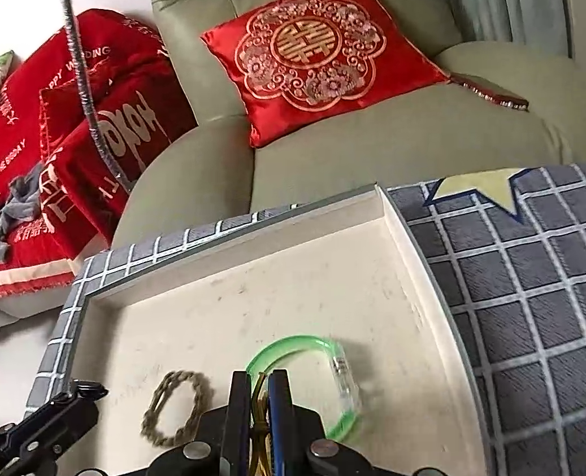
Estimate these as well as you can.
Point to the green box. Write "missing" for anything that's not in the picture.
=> missing
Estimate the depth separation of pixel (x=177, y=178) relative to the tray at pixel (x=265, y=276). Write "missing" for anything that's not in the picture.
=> roughly 30.6 cm
